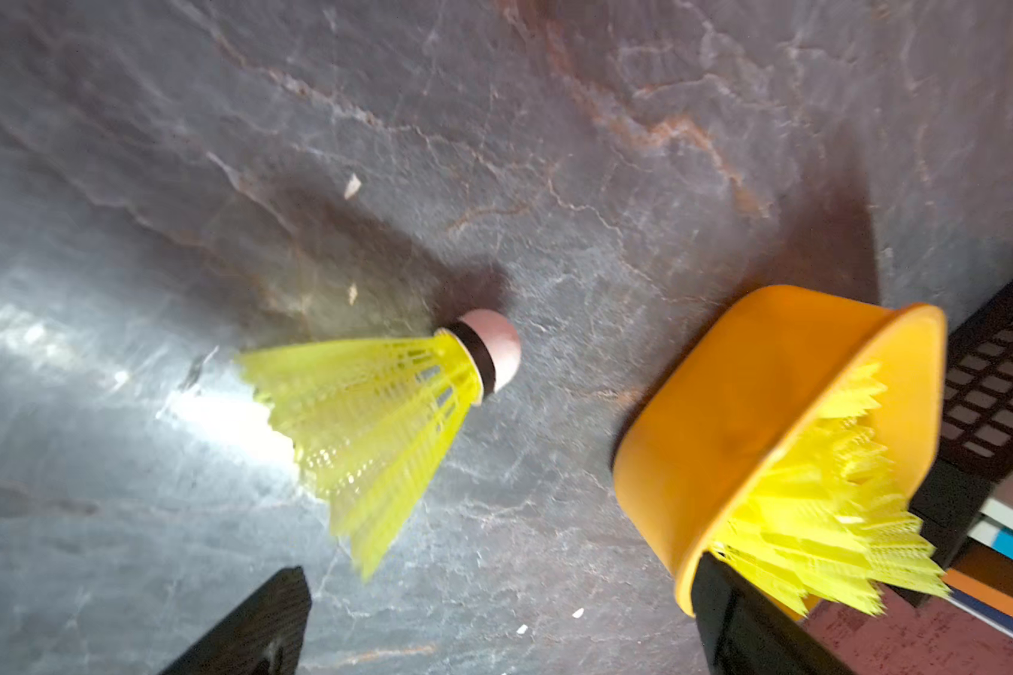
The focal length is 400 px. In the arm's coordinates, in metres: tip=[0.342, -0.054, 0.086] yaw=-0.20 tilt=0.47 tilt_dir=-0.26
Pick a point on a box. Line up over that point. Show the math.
Box: pixel (730, 423)
Spot straight below the gripper: (414, 411)
Offset right in the picture ≈ 0.119 m
Offset up in the picture ≈ -0.015 m
Picture right, in the arm's axes = (cos(yaw), sin(yaw)) = (cos(-0.20), sin(-0.20)) = (0.980, -0.199)
Picture up, in the arm's axes = (-sin(yaw), cos(yaw)) = (0.199, 0.980)
Move = offset right * picture right + offset up * picture up = 0.119 * (0.980, -0.199) + (-0.015) * (0.199, 0.980) = (0.114, -0.038) m
Target = tip + move = (0.342, -0.054) + (0.114, -0.038) = (0.456, -0.092) m
Distance to move = sqrt(0.114^2 + (-0.038)^2) = 0.120 m
Lined up before moving (within 0.02 m)? 0.120 >= 0.02, so no
